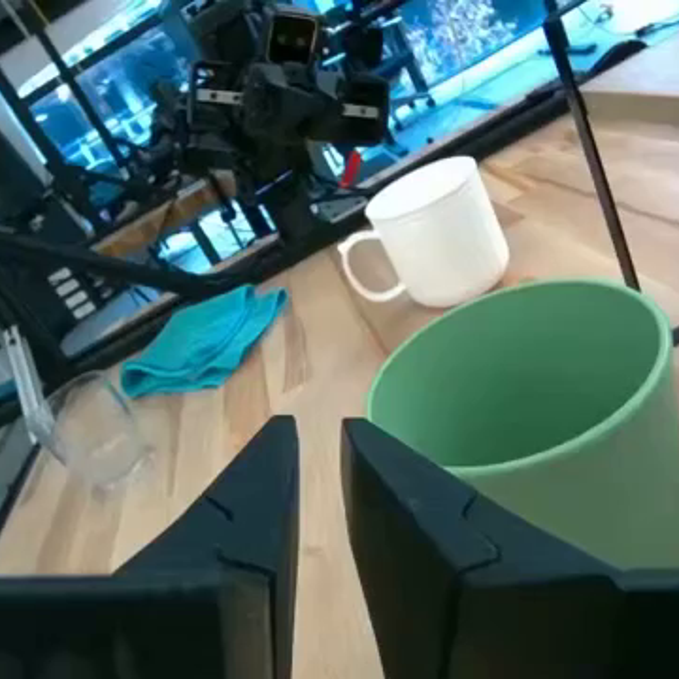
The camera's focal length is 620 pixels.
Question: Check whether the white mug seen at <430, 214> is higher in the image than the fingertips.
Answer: yes

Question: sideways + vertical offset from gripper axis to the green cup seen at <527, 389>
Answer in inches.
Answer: right by 3.0, down by 1.4

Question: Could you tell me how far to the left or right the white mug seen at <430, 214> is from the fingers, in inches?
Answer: right by 3.8

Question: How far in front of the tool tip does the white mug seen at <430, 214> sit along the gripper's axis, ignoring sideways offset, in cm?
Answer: 33.2

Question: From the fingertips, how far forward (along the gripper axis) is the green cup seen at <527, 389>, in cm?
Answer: 9.7

